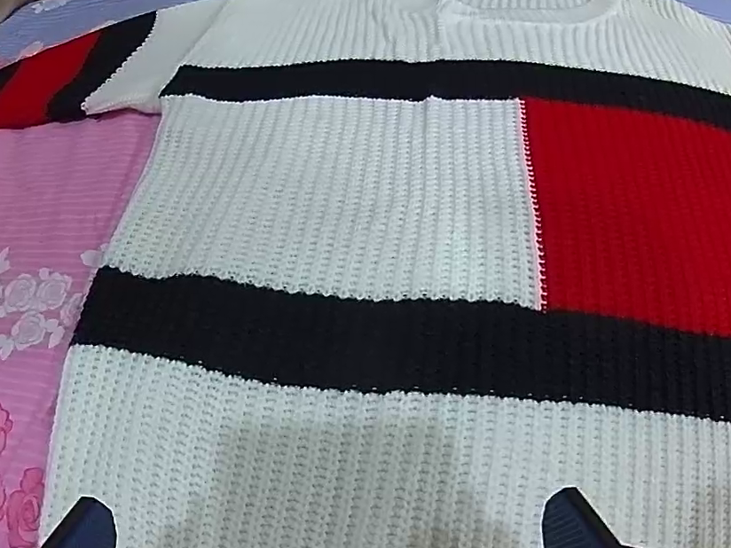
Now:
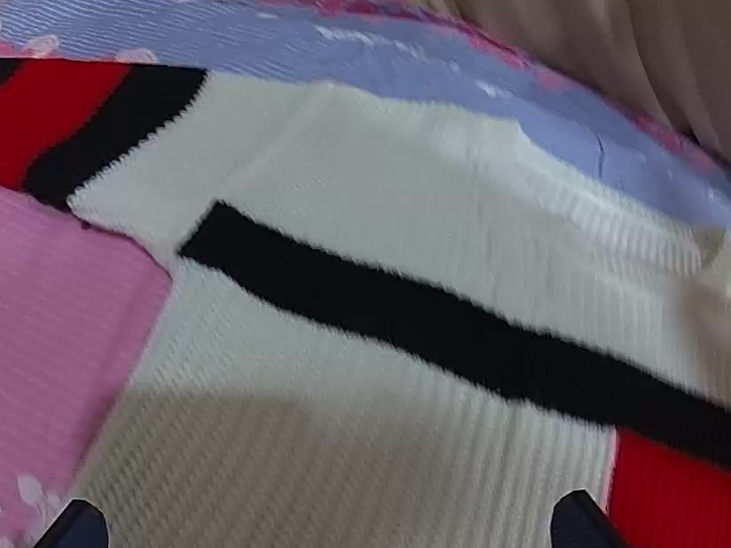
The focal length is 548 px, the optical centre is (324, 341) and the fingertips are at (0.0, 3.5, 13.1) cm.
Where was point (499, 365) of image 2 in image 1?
[405, 84]
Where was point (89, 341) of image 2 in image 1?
[117, 167]
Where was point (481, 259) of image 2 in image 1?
[379, 37]
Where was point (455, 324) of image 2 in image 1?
[366, 73]
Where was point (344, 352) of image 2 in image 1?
[288, 106]
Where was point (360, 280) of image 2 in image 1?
[291, 72]
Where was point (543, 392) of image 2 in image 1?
[447, 92]
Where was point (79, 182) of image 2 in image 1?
[86, 96]
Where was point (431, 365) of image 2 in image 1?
[353, 97]
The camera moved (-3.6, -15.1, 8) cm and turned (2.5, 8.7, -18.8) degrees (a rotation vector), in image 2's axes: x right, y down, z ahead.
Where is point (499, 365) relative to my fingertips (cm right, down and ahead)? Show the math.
Same point in image 1: (405, 84)
Lens distortion: too large to triangulate
Depth: about 27.1 cm
Right of the camera: about 9.0 cm
Down from the camera: about 1.2 cm
Offset = (right, down, depth) - fingertips = (9.0, 1.2, 27.1) - (0.0, 3.5, 13.1) = (9.0, -2.3, 14.0) cm
If I closed now, would that point be between the fingertips? no
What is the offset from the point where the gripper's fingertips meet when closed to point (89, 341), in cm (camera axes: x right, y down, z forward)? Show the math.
Same point in image 1: (117, 167)
Lens distortion: too large to triangulate
Depth: about 23.9 cm
Right of the camera: about -11.0 cm
Down from the camera: about 0.0 cm
Offset = (right, down, depth) - fingertips = (-11.0, 0.0, 23.9) - (0.0, 3.5, 13.1) = (-11.0, -3.5, 10.8) cm
If I closed now, would that point be between the fingertips? no
